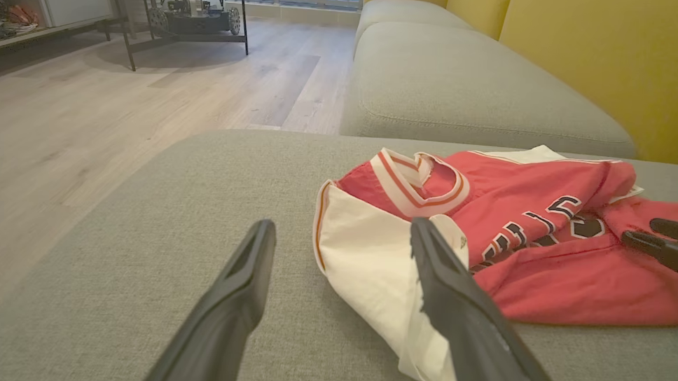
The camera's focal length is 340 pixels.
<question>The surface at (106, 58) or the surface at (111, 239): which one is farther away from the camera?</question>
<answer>the surface at (106, 58)</answer>
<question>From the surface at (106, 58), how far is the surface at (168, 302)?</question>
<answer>about 219.2 centimeters</answer>
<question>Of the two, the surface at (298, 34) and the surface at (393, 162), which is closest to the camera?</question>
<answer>the surface at (393, 162)</answer>
